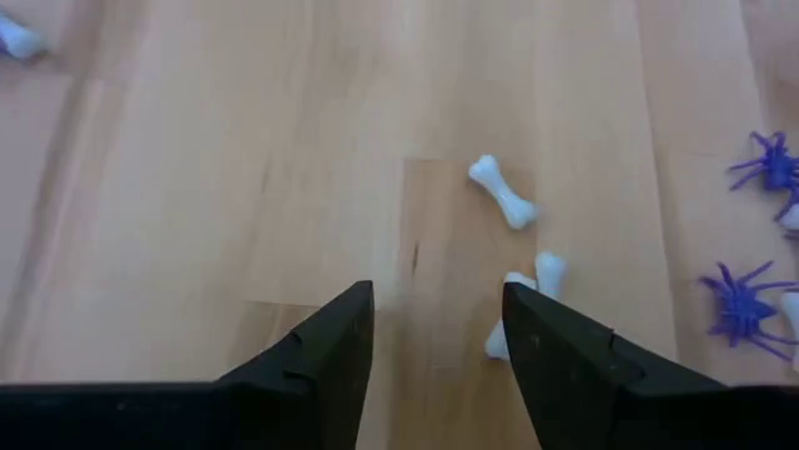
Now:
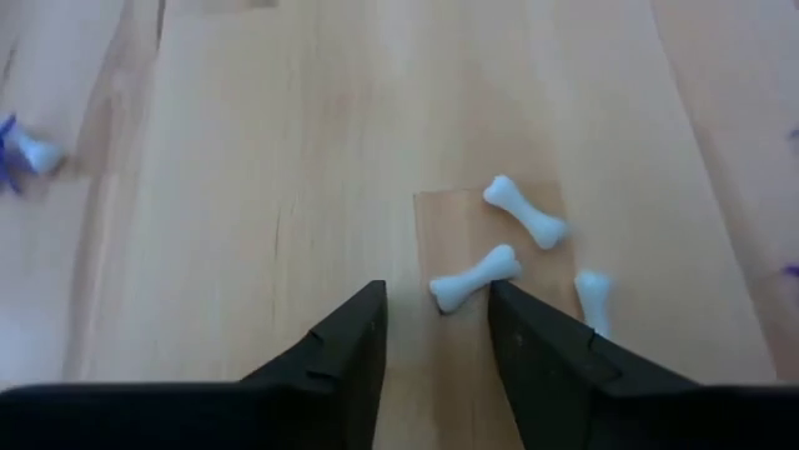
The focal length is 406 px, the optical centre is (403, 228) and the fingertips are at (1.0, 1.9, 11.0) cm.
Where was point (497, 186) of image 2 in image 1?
[482, 165]
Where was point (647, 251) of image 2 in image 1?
[599, 244]
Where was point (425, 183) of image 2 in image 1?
[416, 151]
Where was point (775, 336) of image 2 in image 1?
[683, 330]
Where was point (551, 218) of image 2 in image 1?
[523, 201]
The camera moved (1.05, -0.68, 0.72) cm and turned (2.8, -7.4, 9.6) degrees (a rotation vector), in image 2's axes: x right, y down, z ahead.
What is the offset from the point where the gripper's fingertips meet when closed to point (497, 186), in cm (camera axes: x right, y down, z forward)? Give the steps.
In image 1: (482, 165)
Lens distortion: small
Corrected for the turn = (482, 165) rotated by (-2.8, 7.4, -9.6) degrees = (527, 166)
Disparity in x = 527 − 497 = 30 px
Pixels from centre = 527 − 403 = 124 px
Depth = (focal length × move right − pixels from centre × move ahead) / disparity = (406 × 1.05 − 124 × 0.72) / 30 = (426.3 − 89.28) / 30 = 337.02 / 30 = 11.2 cm
Right of the camera = (x − centre x) × depth / focal length = (497 − 403) × 11.2 / 406 = 2.6 cm
Down from the camera = (y − centre y) × depth / focal length = (186 − 228) × 11.2 / 406 = -1.2 cm
Offset = (right, down, depth) − fingertips = (2.6, -1.2, 11.2) − (1.0, 1.9, 11.0) = (1.6, -3.1, 0.2) cm
Between the fingers? no
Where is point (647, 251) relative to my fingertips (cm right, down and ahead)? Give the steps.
In image 1: (599, 244)
Lens distortion: small
Corrected for the turn = (599, 244) rotated by (-2.8, 7.4, -9.6) degrees = (670, 226)
Disparity in y = 226 − 251 = -25 px
Pixels from centre = 226 − 228 = -2 px
Depth = (focal length × move down − pixels from centre × move ahead) / disparity = (406 × (-0.68) − (-2) × 0.72) / (-25) = (-276.08 − (-1.44)) / (-25) = -274.64 / (-25) = 11.0 cm
Right of the camera = (x − centre x) × depth / focal length = (647 − 403) × 11.0 / 406 = 6.6 cm
Down from the camera = (y − centre y) × depth / focal length = (251 − 228) × 11.0 / 406 = 0.6 cm
Offset = (right, down, depth) − fingertips = (6.6, 0.6, 11.0) − (1.0, 1.9, 11.0) = (5.6, -1.3, 0.0) cm
Between the fingers? no
